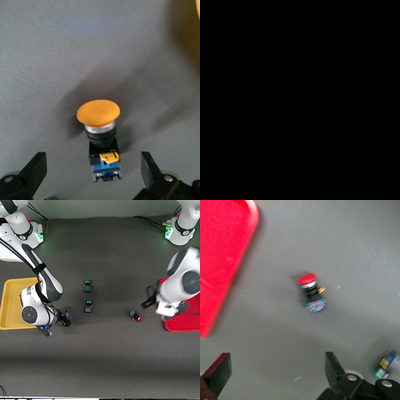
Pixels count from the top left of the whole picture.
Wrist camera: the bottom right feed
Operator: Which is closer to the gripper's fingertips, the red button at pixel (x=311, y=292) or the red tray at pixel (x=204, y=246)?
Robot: The red button
